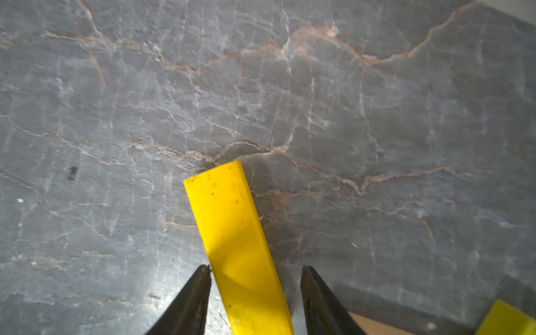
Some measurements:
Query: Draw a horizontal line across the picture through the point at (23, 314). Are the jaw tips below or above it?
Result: above
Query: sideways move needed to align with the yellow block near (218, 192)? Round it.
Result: 2 centimetres to the left
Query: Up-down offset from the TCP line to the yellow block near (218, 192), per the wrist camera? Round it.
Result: 4 centimetres up
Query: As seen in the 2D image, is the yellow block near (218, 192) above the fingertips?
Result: yes
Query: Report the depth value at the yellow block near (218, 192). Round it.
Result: 9 centimetres
